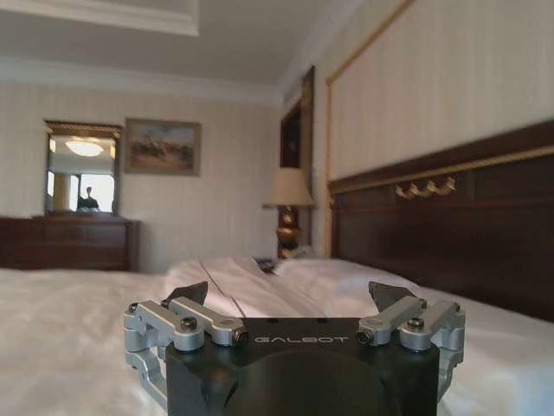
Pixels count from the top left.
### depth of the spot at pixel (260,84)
394.5 centimetres

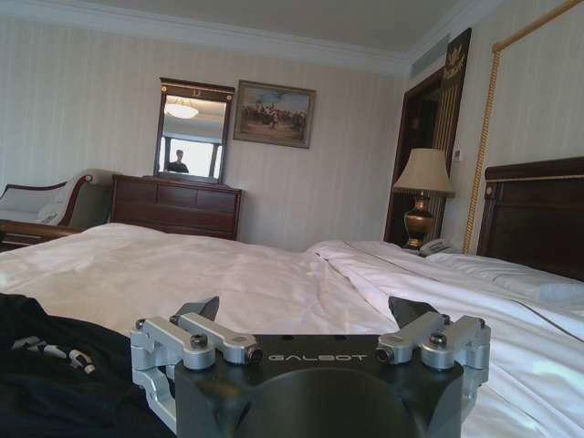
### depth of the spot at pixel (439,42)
308.5 centimetres

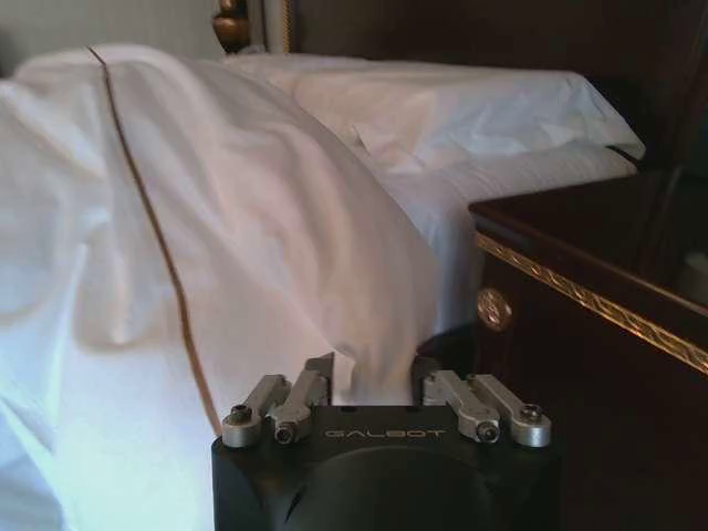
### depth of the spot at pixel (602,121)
80.5 centimetres

